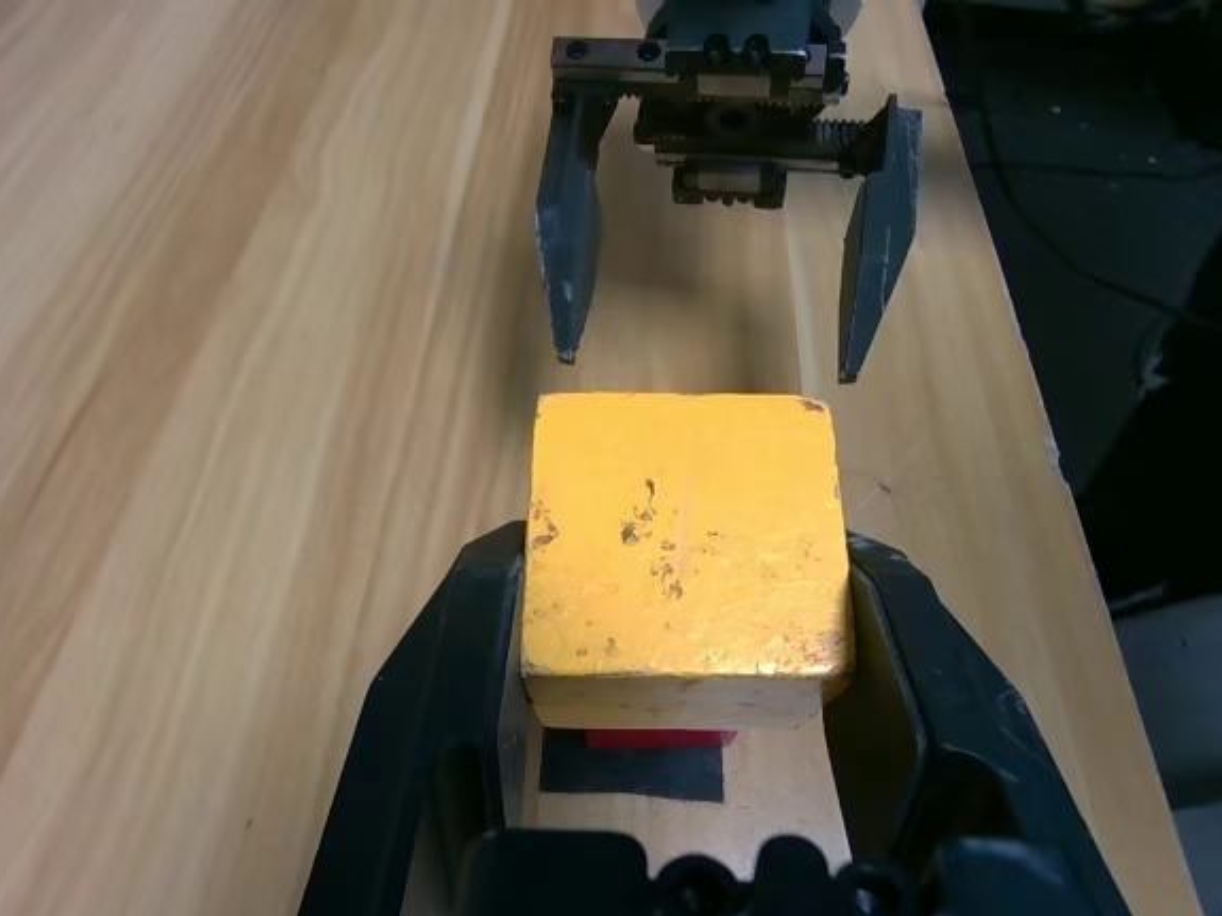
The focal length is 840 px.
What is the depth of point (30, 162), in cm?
36.3
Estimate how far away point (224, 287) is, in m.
0.325
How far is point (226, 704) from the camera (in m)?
0.232
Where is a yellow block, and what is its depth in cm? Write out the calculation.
Position in the image: (683, 545)
Edges: (528, 561), (844, 561)
Apparent size = 844 - 528 = 316 px
Actual size ~ 3.9 cm
Depth = focal length * actual size / apparent size = 840 * 3.9 / 316 = 10.4 cm
